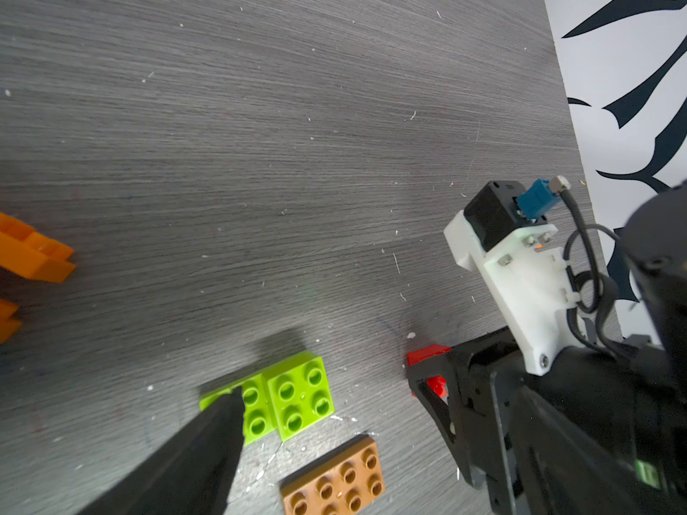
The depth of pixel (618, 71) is 16.2 in.
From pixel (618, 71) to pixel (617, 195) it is 7.3 in.
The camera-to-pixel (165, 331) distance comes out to 6.6 in.
